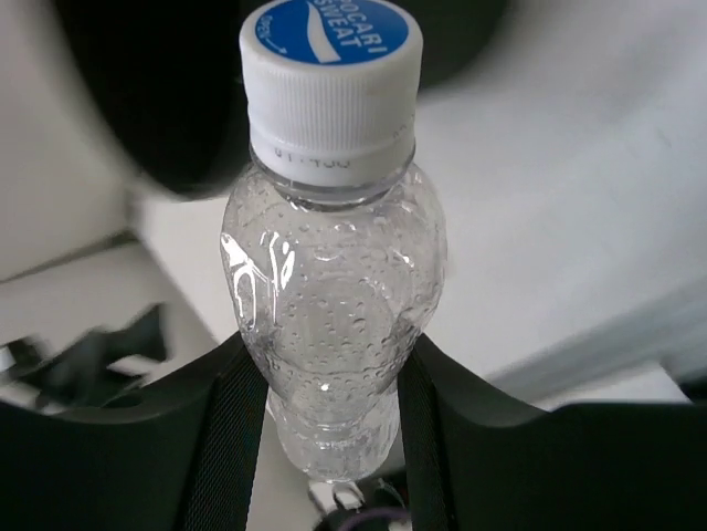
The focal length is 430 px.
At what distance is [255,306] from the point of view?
3.87 inches

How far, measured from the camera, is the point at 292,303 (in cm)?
9.3

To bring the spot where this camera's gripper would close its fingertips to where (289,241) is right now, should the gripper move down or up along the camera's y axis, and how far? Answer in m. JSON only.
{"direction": "up", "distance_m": 0.023}

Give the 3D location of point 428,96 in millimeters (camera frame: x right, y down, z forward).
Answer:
(69, -164, 403)

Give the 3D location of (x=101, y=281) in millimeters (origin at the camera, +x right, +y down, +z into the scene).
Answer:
(-586, 22, 995)

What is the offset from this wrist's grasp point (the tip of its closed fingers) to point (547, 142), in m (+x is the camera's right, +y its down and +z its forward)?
(0.165, -0.123, 0.203)

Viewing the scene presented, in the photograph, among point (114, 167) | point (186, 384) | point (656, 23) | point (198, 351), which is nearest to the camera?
point (186, 384)

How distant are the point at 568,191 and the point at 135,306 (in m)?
0.956

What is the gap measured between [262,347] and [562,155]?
33.2cm

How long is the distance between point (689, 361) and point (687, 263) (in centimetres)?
8.8

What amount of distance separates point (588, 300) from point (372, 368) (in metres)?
0.348

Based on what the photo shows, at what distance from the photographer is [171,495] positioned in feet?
0.220

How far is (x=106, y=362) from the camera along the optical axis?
1.610ft

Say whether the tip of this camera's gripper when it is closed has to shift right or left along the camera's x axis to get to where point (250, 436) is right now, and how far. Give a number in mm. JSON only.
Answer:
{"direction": "left", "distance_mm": 21}

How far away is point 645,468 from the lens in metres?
0.031

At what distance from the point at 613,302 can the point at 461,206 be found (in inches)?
6.33

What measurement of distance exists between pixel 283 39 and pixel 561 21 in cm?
32.2

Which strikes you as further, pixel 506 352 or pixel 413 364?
pixel 506 352

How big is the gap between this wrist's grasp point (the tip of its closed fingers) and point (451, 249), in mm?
331

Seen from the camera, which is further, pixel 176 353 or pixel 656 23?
pixel 176 353

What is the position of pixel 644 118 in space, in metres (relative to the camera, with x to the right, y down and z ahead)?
(0.207, -0.109, 0.304)

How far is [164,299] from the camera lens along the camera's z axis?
1045 mm

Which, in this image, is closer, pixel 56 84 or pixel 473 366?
pixel 473 366

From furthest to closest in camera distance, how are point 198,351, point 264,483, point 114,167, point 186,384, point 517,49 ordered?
point 198,351, point 264,483, point 114,167, point 517,49, point 186,384

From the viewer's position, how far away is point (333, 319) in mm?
94

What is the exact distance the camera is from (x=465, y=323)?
49.1 cm

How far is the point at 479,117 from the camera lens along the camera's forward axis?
0.379m
